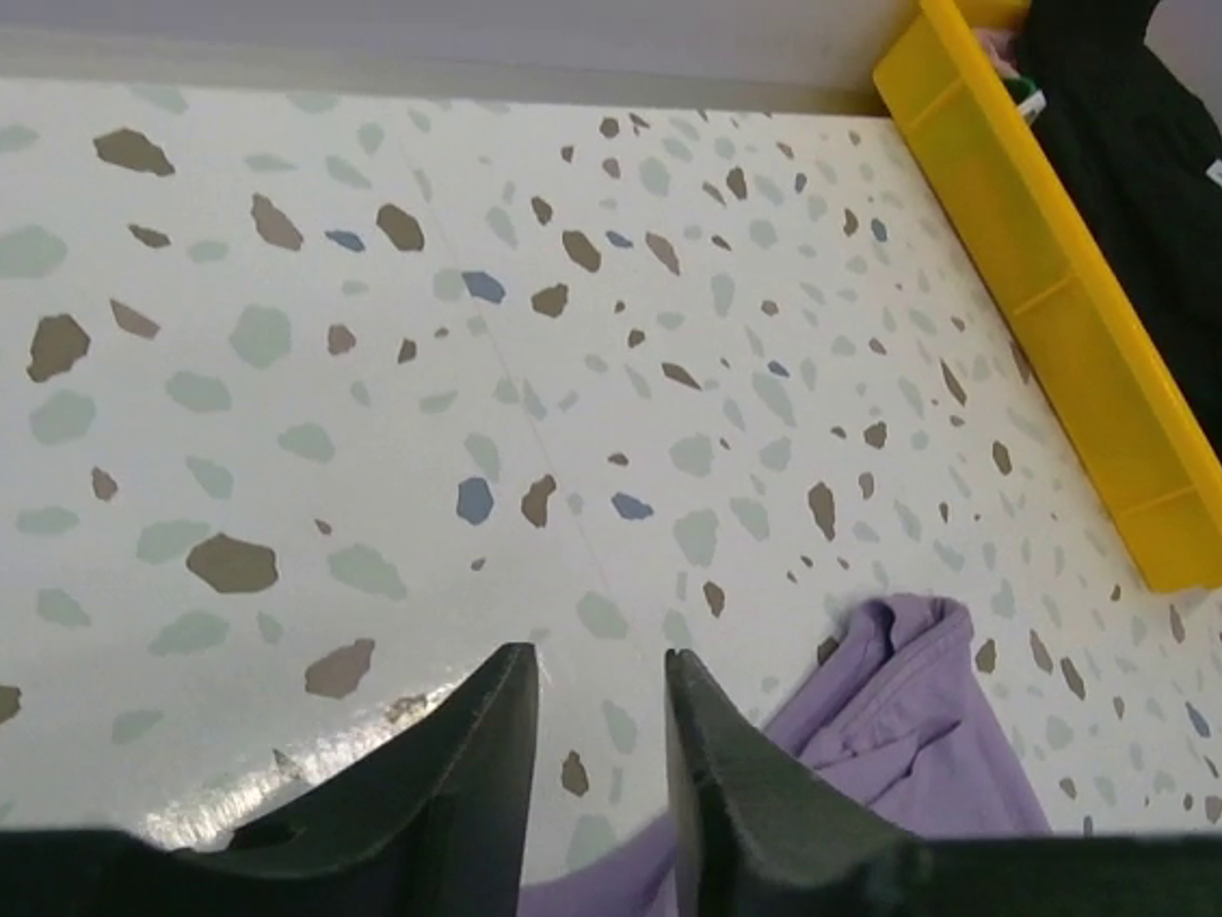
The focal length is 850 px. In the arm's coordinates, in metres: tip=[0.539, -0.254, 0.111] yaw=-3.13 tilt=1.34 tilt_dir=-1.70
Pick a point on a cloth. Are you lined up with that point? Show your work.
Cloth: pixel (894, 723)
Spot straight below the gripper: (431, 759)
Offset right in the picture: about 0.163 m
Offset up in the picture: about 0.026 m
Picture right, in the arm's axes = (cos(yaw), sin(yaw)) = (cos(-3.13), sin(-3.13)) = (-1.000, -0.012)
Picture up, in the arm's axes = (-sin(yaw), cos(yaw)) = (0.012, -1.000)
Move = offset right * picture right + offset up * picture up = 0.163 * (-1.000, -0.012) + 0.026 * (0.012, -1.000) = (-0.163, -0.028) m
New position = tip + move = (0.539, -0.254) + (-0.163, -0.028) = (0.376, -0.282) m
Distance to move = sqrt((-0.163)^2 + (-0.028)^2) = 0.165 m
Lined up (within 0.02 m)? 0.165 >= 0.02, so no
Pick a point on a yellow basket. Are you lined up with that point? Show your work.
Yellow basket: pixel (1190, 535)
Spot straight below the gripper: (431, 759)
Offset right in the picture: about 0.370 m
Offset up in the picture: about 0.140 m
Picture right, in the arm's axes = (cos(yaw), sin(yaw)) = (cos(-3.13), sin(-3.13)) = (-1.000, -0.012)
Picture up, in the arm's axes = (-sin(yaw), cos(yaw)) = (0.012, -1.000)
Move = offset right * picture right + offset up * picture up = 0.370 * (-1.000, -0.012) + 0.140 * (0.012, -1.000) = (-0.368, -0.144) m
New position = tip + move = (0.539, -0.254) + (-0.368, -0.144) = (0.171, -0.398) m
Distance to move = sqrt((-0.368)^2 + (-0.144)^2) = 0.395 m
Lined up (within 0.02 m)? 0.395 >= 0.02, so no
